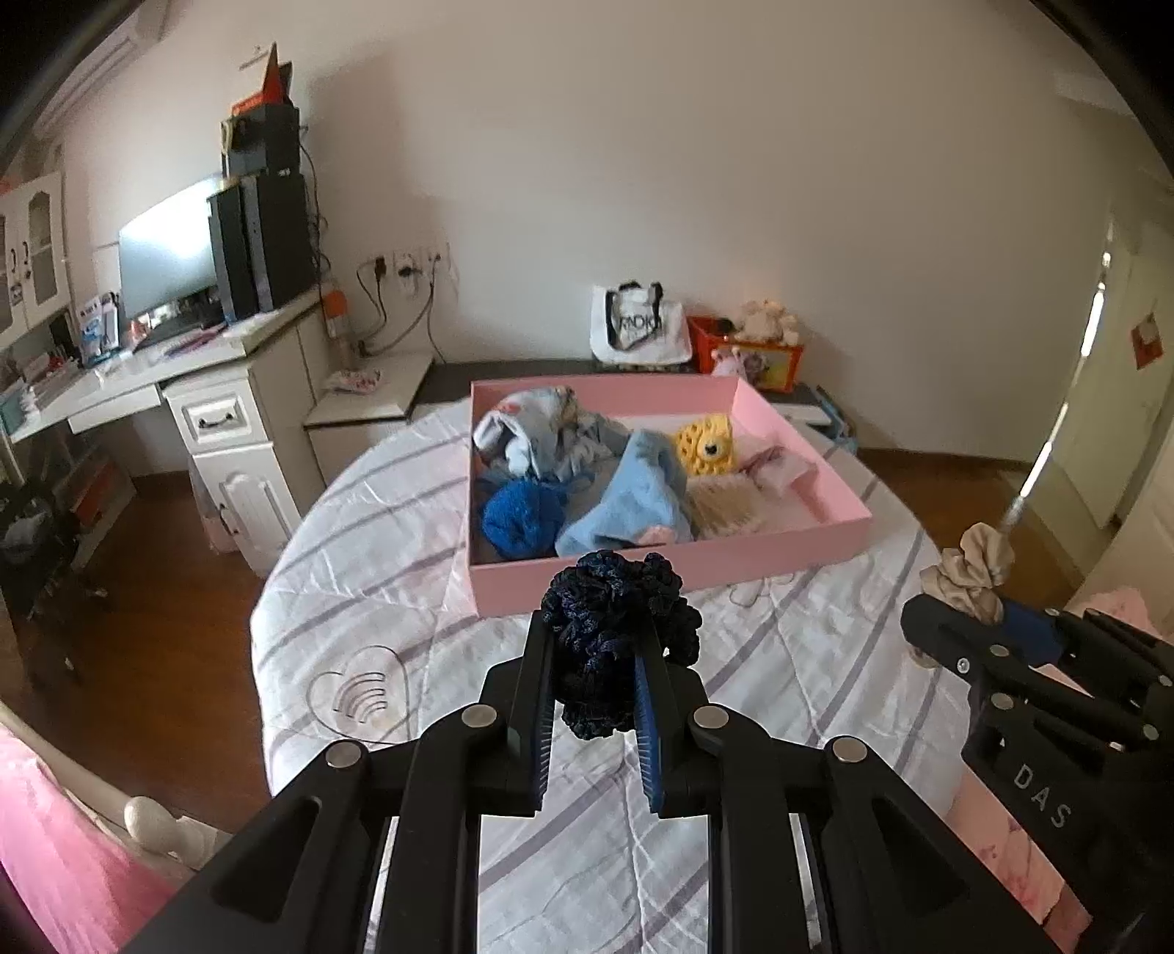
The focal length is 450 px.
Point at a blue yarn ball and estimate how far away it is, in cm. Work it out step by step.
Location: (519, 518)
Opposite edges: (480, 518), (565, 518)
Span in pixels = 565 - 480 = 85 px
True span ≈ 5.6 cm
Distance = focal length × true span / span in pixels = 450 × 5.6 / 85 = 29.6 cm
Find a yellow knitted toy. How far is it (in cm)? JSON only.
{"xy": [705, 444], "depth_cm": 35.6}
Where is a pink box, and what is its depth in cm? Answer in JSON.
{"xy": [740, 561], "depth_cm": 28.8}
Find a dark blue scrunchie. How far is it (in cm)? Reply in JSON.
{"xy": [621, 647], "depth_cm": 10.0}
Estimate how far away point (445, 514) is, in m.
0.34
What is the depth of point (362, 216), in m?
0.99
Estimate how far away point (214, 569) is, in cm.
115.4
